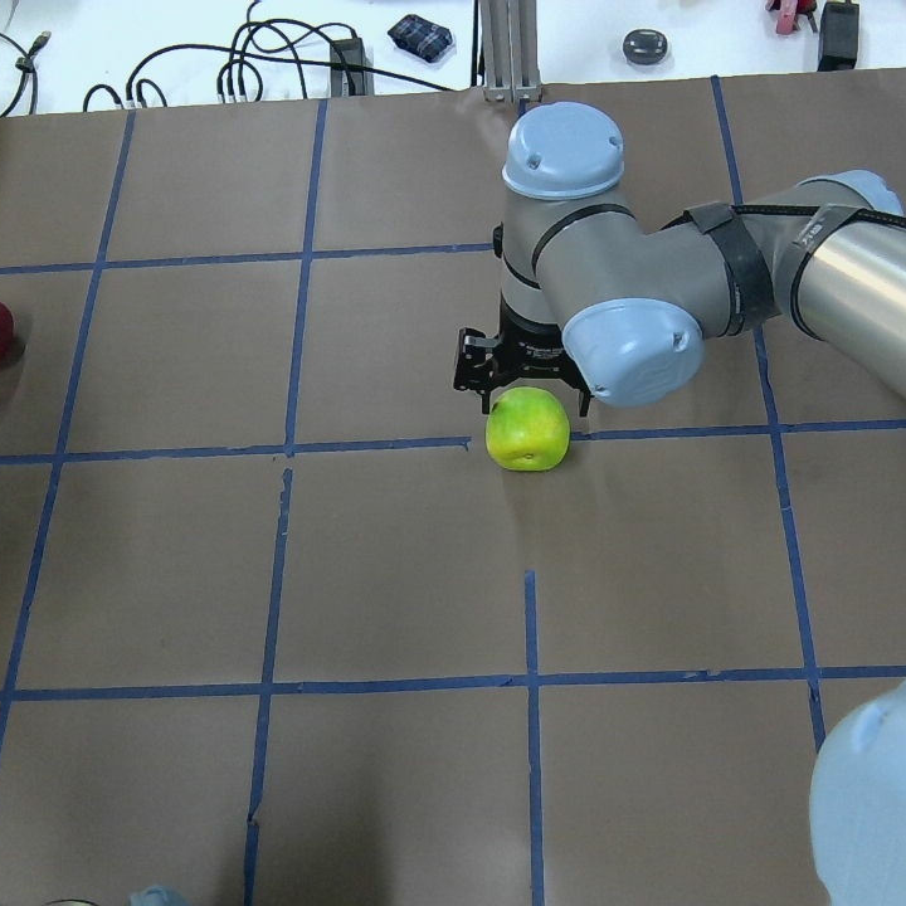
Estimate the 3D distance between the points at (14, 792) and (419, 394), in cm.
51.4
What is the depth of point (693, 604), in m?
0.804
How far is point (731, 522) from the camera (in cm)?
83.7
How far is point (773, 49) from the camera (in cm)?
118.9
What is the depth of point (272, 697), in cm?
79.4
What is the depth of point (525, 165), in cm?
54.9
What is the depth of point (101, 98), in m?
1.195
